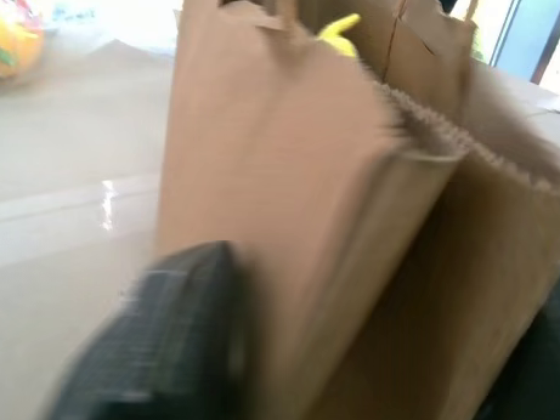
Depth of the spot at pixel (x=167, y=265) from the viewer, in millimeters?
77 millimeters

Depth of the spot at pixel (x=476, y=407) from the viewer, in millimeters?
67 millimeters

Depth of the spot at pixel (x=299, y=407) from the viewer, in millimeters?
72 millimeters

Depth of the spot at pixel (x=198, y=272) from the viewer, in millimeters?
76 millimeters

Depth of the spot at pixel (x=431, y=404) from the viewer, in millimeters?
66 millimeters

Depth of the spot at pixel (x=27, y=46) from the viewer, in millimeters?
364 millimeters

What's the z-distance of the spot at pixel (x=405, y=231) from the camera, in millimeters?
60 millimeters

